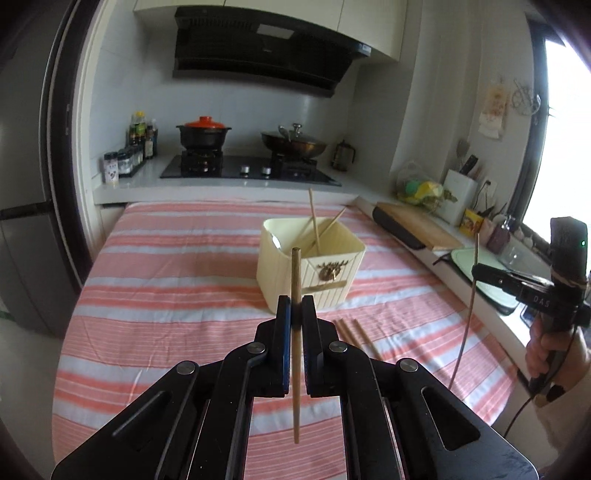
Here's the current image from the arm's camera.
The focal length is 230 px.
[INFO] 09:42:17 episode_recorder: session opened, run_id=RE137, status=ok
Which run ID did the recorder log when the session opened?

The recorder logged run ID RE137.

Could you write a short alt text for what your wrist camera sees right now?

A black gripper holds a thin wooden stick above a striped cloth, with a cream box of sticks in front of a kitchen counter.

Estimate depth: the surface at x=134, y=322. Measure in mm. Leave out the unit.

285

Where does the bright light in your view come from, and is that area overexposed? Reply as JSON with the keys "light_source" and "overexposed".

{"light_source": "window on the right", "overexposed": true}

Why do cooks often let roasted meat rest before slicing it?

Resting helps the meat keep more of its juices when it is cut.

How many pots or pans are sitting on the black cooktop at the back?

Two

